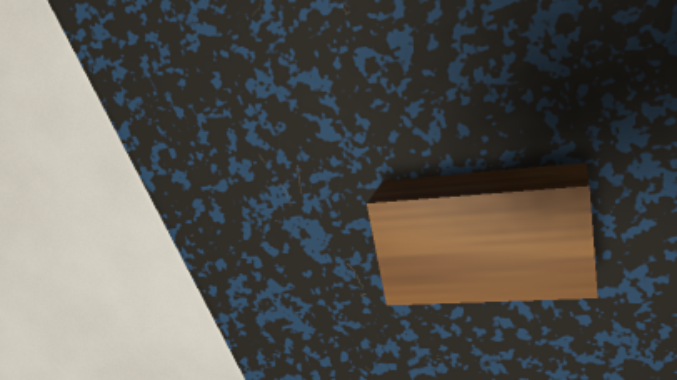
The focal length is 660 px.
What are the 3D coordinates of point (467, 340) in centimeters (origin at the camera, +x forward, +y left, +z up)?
(23.6, -4.7, -5.5)

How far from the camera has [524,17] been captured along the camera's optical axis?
19.1 cm

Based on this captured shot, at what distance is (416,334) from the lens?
0.242 meters

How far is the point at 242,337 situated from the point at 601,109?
161 millimetres

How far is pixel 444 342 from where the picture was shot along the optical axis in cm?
23.9

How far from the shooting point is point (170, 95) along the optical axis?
0.236 meters

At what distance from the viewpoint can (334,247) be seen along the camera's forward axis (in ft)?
0.782

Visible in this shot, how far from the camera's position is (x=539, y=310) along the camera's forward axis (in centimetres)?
22.3

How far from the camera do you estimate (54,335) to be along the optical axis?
29.7 centimetres

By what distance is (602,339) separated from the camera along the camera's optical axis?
0.220m

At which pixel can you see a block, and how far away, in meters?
(486, 237), 0.197 meters

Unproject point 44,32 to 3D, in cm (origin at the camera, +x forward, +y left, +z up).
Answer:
(24.2, 10.4, 5.6)
